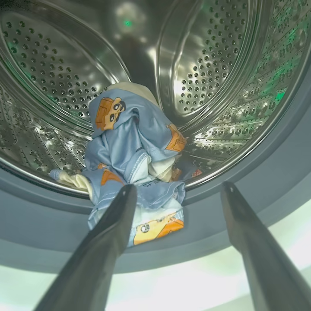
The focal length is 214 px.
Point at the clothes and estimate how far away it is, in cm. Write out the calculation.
Position in the image: (132, 146)
Endpoints: (90, 199), (180, 132)
Span in pixels = sqrt((180 - 90)**2 + (199 - 132)**2) = 112 px
Actual span ~ 13.2 cm
Distance = focal length * actual span / span in pixels = 214 * 13.2 / 112 = 25.2 cm
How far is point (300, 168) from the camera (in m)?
0.16
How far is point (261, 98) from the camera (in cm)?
40.6
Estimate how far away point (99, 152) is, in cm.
24.1
